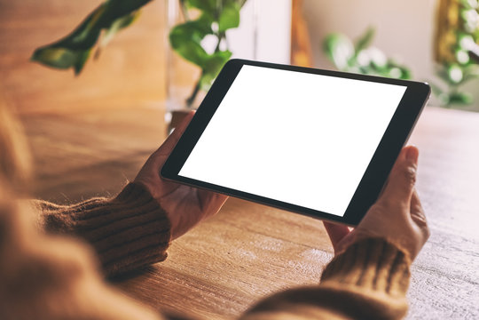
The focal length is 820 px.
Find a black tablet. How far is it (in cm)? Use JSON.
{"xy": [297, 137], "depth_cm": 63.9}
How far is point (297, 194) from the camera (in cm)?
61.5
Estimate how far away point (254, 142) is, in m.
0.653
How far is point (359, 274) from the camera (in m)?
0.541
